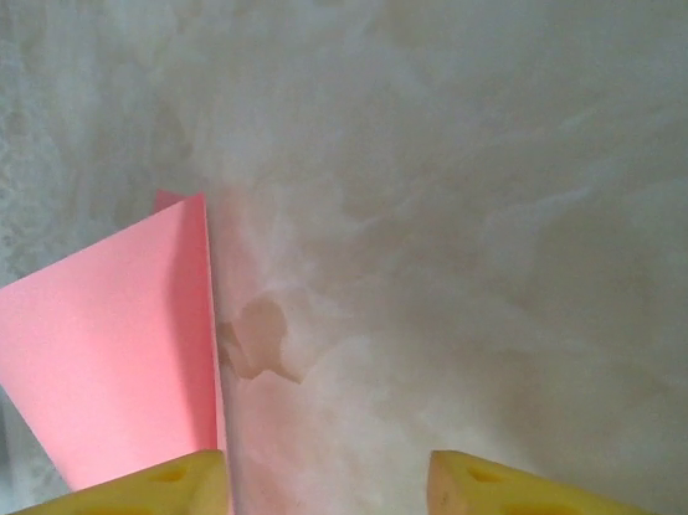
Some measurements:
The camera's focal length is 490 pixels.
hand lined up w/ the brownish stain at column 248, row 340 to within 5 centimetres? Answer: yes
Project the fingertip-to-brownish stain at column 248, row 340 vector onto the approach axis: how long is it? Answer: roughly 7.4 centimetres
